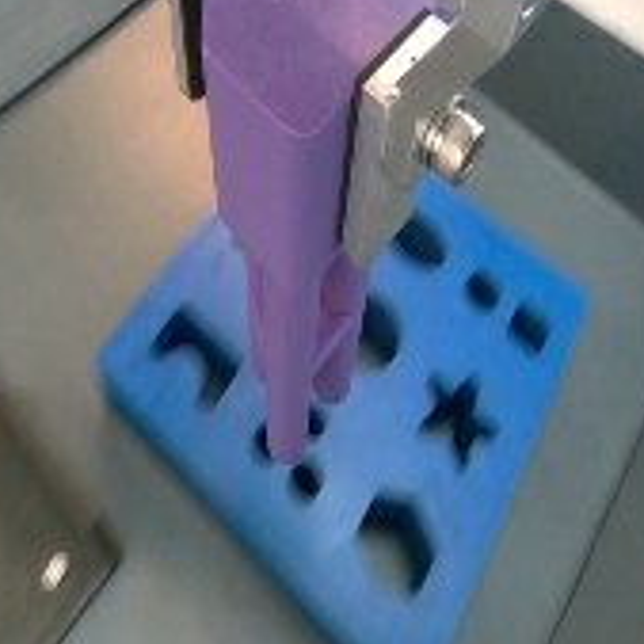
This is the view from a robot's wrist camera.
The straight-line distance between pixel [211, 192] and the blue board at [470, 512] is 25.8 cm.
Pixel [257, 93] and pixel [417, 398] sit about 27.5 cm from each other.
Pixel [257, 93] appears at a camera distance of 11.0 cm.
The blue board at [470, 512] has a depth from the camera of 34.7 cm.
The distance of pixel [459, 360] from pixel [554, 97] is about 22.2 cm.
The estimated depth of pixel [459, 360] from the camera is 38.0 cm.
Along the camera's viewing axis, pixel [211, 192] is 46.3 cm out.
